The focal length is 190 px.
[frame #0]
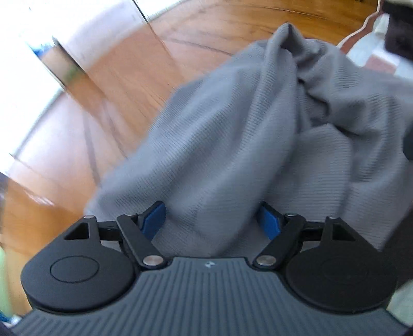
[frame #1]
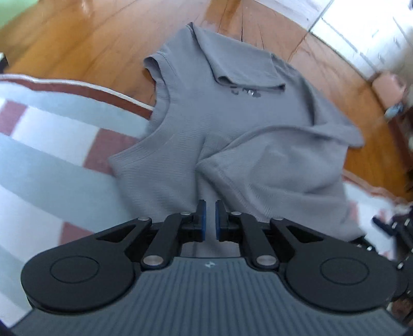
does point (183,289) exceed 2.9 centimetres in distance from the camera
yes

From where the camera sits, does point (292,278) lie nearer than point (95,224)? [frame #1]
yes

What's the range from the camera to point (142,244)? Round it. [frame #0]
Close to 8 centimetres.

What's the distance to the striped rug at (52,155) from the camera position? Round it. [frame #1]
Somewhere near 17 centimetres.

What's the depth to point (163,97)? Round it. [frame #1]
It's 25 centimetres away.

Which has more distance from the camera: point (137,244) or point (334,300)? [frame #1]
It would be point (137,244).

